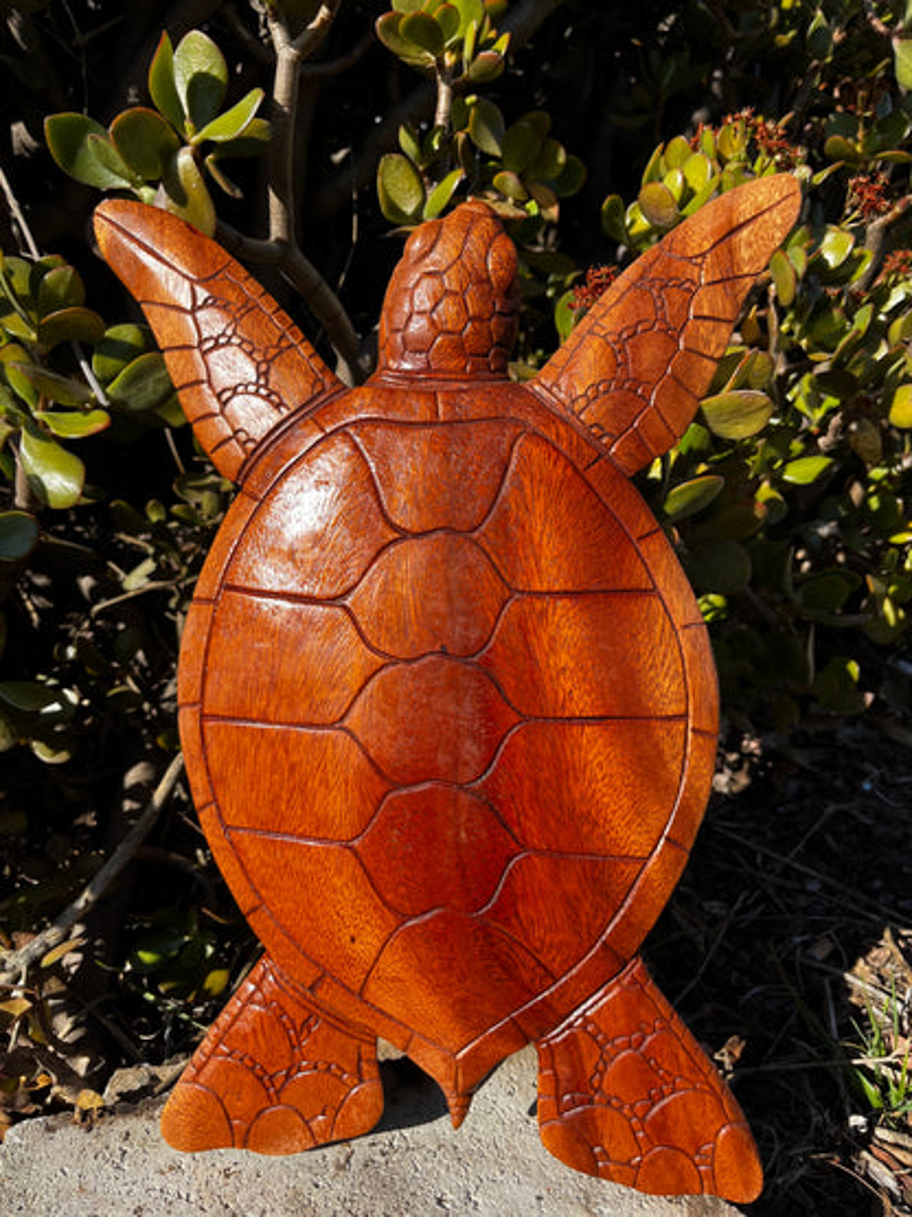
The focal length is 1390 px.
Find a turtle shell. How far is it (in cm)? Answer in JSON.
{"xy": [443, 718], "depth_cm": 64.8}
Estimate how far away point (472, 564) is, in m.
0.648
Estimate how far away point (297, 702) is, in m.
0.656
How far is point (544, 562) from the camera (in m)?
0.652
